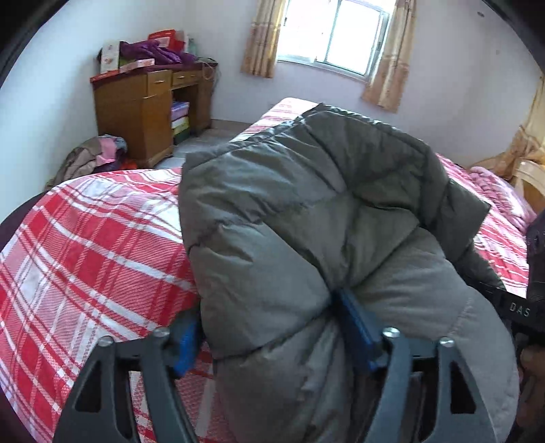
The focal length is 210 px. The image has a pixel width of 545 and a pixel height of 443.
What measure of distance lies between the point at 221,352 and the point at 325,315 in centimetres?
5.4

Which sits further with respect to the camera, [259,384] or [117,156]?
[117,156]

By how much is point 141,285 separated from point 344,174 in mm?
167

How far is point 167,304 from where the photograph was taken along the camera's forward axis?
125mm

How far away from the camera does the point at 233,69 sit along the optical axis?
1597 millimetres

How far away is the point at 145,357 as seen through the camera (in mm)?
55

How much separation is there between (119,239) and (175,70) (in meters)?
1.574

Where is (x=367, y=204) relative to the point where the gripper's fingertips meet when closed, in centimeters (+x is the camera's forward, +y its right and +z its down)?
(0.5, 6.6, -5.6)

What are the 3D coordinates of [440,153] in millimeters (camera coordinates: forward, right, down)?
(1707, 1914, -931)

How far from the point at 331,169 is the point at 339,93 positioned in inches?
83.33

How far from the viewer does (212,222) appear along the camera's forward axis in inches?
3.90

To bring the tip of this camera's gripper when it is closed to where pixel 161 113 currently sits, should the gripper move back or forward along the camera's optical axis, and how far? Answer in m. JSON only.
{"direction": "forward", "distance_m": 0.996}

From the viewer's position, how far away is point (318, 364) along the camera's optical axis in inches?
3.03

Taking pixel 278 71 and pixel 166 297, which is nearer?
pixel 166 297

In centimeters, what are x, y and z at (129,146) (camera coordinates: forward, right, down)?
(111.9, -101.9, -62.3)

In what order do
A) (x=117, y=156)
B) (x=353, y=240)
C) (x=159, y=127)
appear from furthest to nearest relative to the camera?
(x=159, y=127) > (x=117, y=156) > (x=353, y=240)

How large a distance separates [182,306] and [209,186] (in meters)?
0.082

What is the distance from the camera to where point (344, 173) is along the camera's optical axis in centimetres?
13.6

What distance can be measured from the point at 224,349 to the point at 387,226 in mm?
117

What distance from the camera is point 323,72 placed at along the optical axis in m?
1.532

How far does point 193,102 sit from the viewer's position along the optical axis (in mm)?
1557

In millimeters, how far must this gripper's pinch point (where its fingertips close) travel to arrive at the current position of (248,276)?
48

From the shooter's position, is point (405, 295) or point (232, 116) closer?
point (405, 295)

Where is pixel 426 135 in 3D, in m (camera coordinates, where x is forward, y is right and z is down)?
(1.644, 1.662, -1.079)

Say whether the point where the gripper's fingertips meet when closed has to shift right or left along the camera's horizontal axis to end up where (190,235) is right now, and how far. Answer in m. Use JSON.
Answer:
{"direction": "left", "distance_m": 0.044}

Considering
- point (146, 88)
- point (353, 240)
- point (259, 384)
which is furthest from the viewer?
point (146, 88)

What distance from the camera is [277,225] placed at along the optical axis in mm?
105
